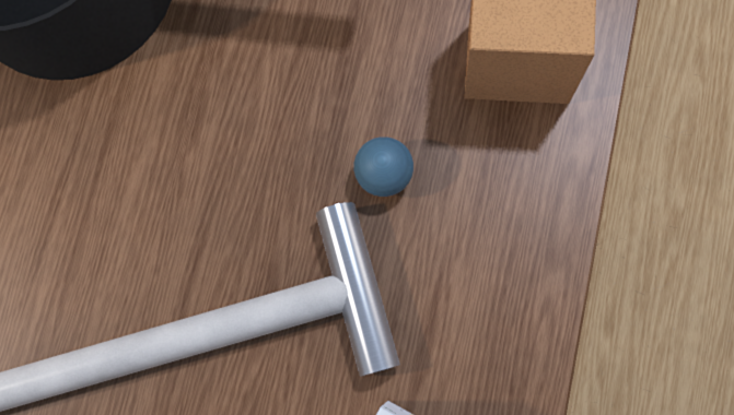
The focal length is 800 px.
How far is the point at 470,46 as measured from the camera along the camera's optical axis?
46.6cm

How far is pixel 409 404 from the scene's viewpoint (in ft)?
1.704

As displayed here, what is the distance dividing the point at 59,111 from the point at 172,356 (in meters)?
0.202

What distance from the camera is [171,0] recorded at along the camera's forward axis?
587mm

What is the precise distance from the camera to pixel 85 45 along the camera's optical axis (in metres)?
0.538

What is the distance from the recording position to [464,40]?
56.3 cm

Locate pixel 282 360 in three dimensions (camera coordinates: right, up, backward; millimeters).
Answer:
(-56, -102, -532)

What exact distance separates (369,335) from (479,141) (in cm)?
15.4

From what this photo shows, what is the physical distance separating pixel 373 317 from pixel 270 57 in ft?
0.667

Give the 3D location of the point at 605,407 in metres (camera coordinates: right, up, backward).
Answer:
(0.325, -0.273, -1.091)

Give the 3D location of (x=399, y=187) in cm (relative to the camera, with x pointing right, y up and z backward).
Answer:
(2.1, 1.3, -52.0)

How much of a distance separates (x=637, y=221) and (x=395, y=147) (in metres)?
0.721

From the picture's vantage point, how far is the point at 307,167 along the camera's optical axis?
55.5 centimetres

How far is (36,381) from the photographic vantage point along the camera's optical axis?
517 millimetres

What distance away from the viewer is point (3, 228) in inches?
22.27

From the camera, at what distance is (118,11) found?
20.86 inches
